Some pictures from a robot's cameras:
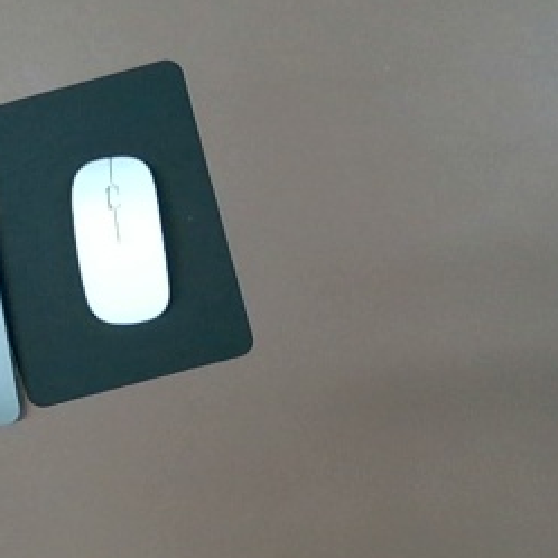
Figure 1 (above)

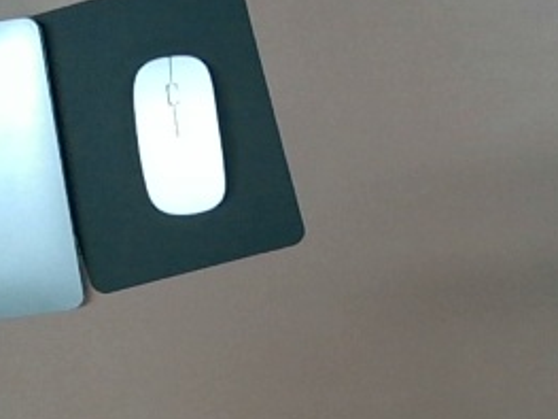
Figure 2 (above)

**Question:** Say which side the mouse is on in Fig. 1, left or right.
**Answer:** left

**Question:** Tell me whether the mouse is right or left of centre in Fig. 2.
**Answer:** left

